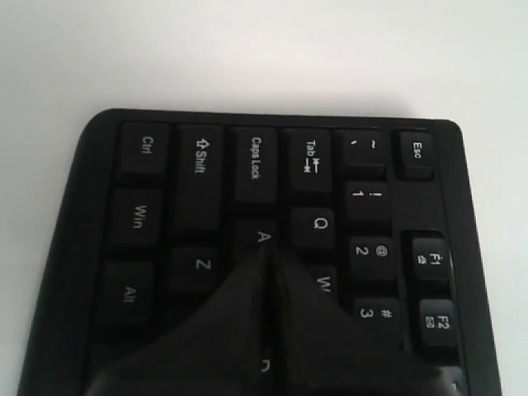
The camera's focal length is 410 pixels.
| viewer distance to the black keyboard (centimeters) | 13.1 |
